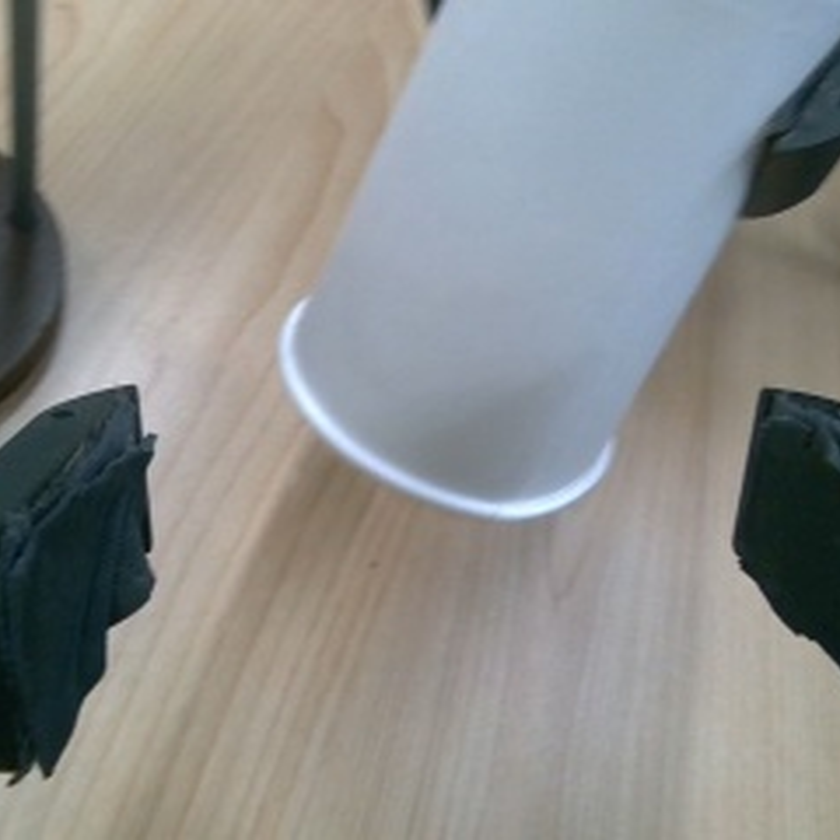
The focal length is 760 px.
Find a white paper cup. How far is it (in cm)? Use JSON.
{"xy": [544, 208], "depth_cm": 11.2}
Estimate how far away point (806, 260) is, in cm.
34.3
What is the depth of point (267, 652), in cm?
18.1
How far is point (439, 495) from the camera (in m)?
0.14
